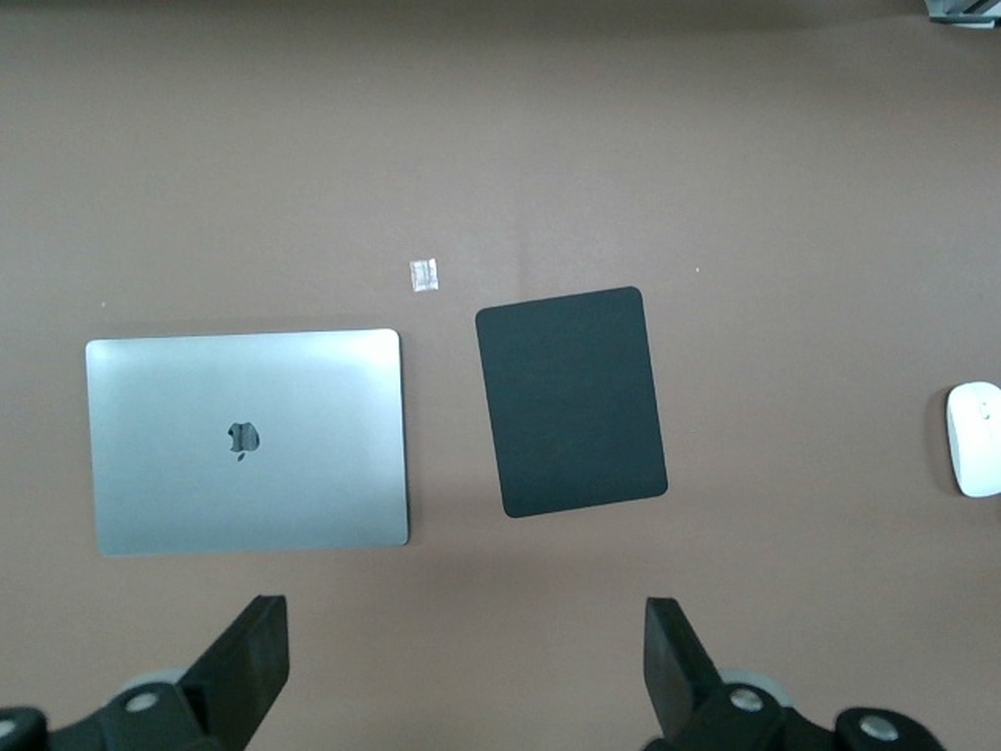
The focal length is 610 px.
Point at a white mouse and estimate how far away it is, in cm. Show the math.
Pixel: (975, 402)
Edge pixels: (973, 382), (973, 496)
Size in pixels = 496 - 382 = 114 px
Actual size ~ 11.2 cm
Distance = focal length * actual size / size in pixels = 610 * 11.2 / 114 = 59.9 cm
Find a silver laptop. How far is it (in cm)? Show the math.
Pixel: (247, 441)
Edge pixels: (91, 449), (402, 437)
Size in pixels = sqrt((402 - 91)**2 + (449 - 437)**2) = 311 px
Actual size ~ 30.3 cm
Distance = focal length * actual size / size in pixels = 610 * 30.3 / 311 = 59.4 cm
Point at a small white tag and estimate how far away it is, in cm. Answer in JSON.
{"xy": [423, 269], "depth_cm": 58.7}
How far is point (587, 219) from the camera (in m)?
0.58
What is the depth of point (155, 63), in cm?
57.7
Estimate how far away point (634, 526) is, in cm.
59.9
